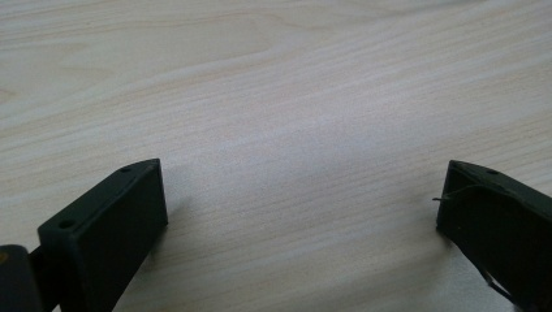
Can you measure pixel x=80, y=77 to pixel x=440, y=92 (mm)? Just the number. 164
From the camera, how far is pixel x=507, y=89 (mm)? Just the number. 124
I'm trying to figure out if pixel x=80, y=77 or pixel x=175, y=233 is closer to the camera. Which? pixel x=175, y=233
